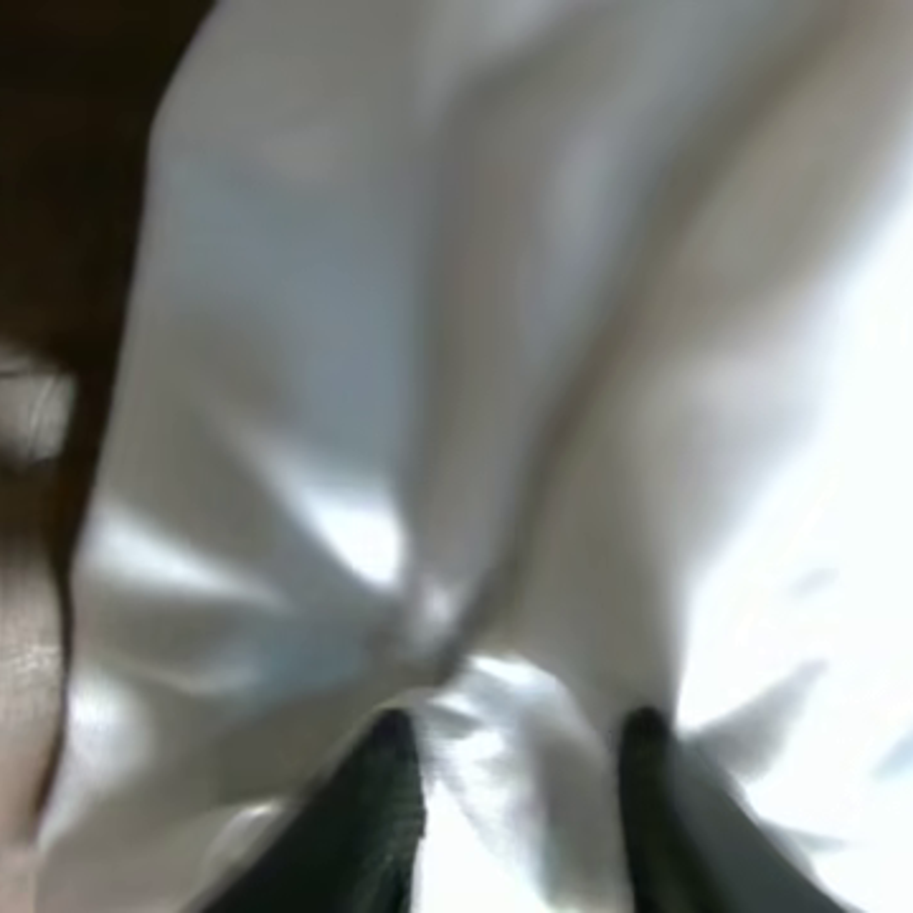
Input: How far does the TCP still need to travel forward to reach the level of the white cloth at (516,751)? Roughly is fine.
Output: 0.01 m.
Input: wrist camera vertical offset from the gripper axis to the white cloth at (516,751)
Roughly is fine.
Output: 0.01 m down.
